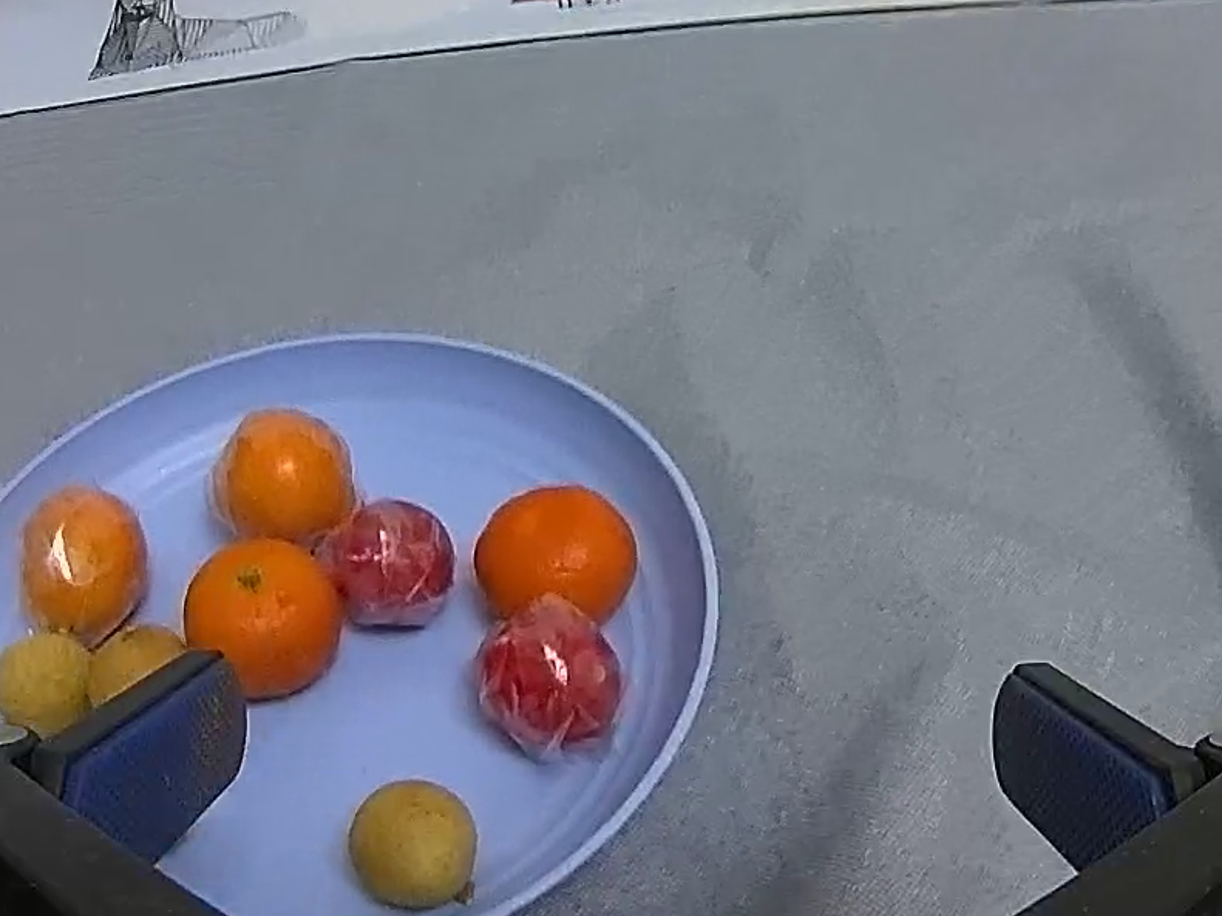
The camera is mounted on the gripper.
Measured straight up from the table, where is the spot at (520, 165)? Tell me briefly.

It's 0.0 centimetres up.

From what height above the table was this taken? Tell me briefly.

It's 22.3 centimetres up.

